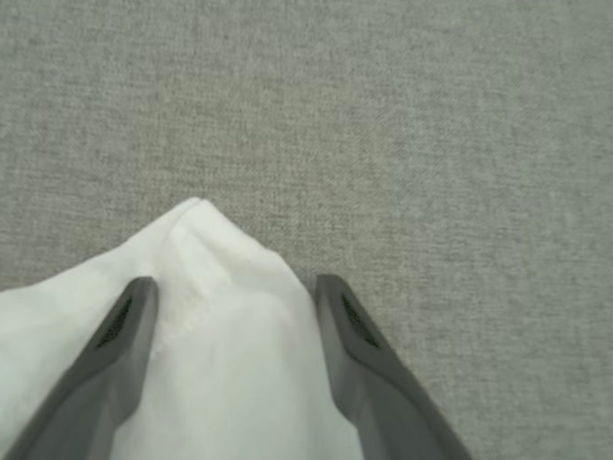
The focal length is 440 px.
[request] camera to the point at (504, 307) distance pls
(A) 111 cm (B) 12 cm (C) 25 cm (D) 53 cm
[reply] B
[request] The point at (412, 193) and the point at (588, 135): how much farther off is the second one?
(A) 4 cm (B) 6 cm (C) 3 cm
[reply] C
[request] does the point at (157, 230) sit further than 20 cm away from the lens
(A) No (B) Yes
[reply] A
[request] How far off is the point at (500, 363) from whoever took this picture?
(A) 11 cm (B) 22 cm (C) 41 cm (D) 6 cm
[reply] A
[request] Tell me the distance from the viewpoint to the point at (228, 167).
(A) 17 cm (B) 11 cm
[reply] B
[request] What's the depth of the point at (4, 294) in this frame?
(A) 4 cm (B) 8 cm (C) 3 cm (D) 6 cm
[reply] B
